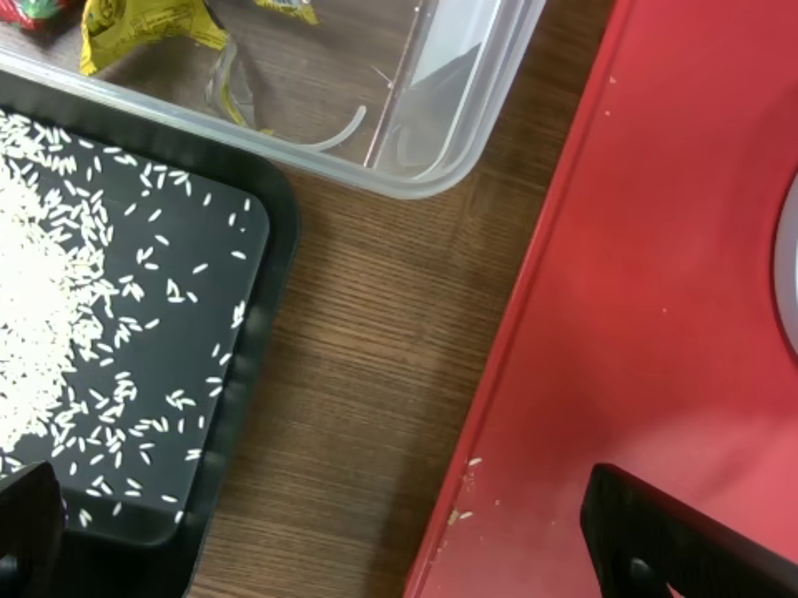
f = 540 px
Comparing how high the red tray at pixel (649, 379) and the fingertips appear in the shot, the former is higher.
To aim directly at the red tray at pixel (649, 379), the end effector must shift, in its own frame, down.
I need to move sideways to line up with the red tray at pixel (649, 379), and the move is 15.8cm right.
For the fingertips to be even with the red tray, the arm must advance 14.8cm.
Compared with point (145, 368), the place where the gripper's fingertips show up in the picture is lower.
